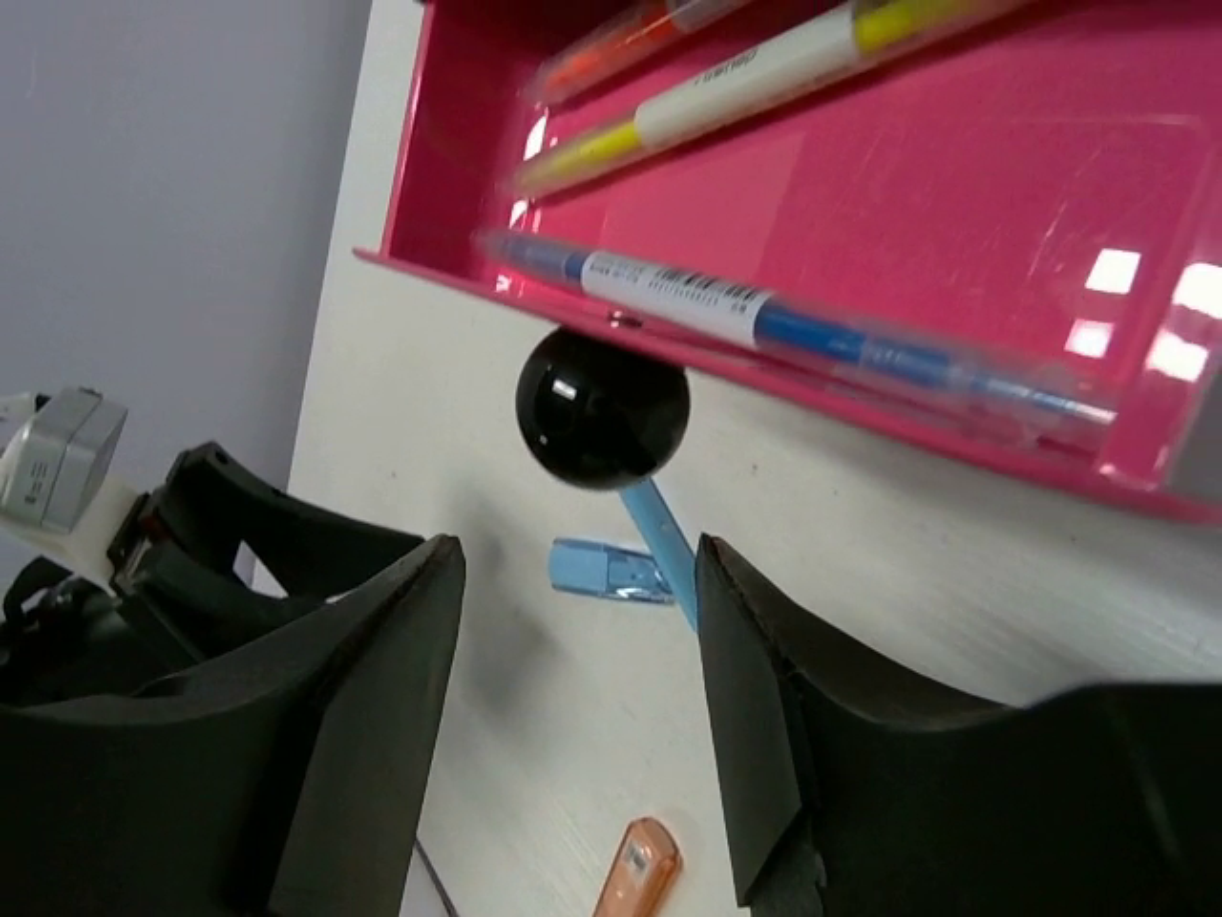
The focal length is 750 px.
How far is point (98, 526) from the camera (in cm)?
29.2
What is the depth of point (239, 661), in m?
0.084
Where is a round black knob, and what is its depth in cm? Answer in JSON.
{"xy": [604, 409], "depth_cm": 12.5}
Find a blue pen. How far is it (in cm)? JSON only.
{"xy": [541, 258], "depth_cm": 16.0}
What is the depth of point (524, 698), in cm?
42.0
